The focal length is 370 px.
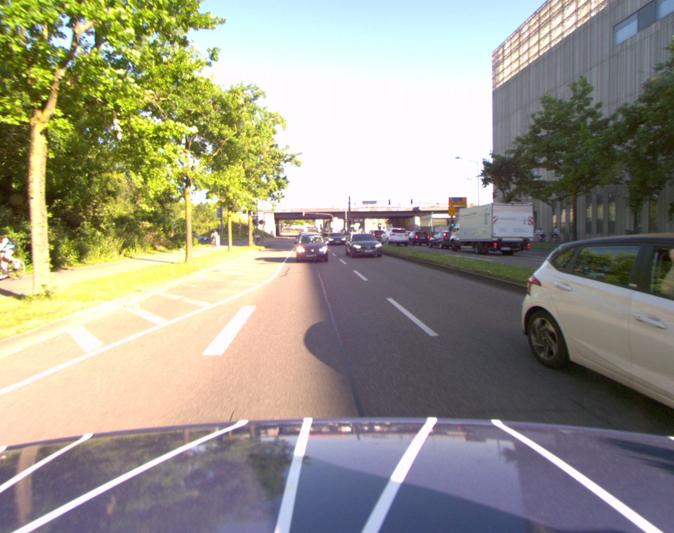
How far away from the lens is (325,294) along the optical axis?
9.67 meters

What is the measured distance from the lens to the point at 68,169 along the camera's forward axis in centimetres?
1758

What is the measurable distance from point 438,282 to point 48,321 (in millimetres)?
9797

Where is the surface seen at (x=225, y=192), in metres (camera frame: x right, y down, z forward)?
(-6.74, -4.39, 20.99)

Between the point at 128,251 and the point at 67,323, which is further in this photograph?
the point at 128,251

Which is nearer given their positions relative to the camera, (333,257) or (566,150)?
(333,257)

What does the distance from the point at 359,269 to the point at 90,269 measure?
39.1 ft

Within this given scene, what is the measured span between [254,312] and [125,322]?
8.30 feet

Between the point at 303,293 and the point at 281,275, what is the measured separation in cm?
410

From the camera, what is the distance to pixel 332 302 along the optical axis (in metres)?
8.62

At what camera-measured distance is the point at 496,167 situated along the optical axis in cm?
3543

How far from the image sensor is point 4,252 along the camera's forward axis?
10.7 m

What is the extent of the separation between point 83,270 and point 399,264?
13.9 meters

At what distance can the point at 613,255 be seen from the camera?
3946 millimetres

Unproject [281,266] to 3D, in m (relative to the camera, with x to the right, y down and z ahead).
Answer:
(-2.81, -0.05, 17.70)

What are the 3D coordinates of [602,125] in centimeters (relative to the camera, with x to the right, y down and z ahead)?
(1902, -1026, 2742)

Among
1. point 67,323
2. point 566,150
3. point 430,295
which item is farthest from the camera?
point 566,150

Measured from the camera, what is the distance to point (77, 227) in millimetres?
18075

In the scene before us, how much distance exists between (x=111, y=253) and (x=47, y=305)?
45.3 feet

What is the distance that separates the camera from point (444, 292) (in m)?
9.77

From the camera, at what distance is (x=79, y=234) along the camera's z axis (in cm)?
1749

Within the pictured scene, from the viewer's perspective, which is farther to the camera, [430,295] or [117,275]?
[117,275]

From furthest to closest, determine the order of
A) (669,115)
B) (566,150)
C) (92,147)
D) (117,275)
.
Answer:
1. (566,150)
2. (669,115)
3. (117,275)
4. (92,147)
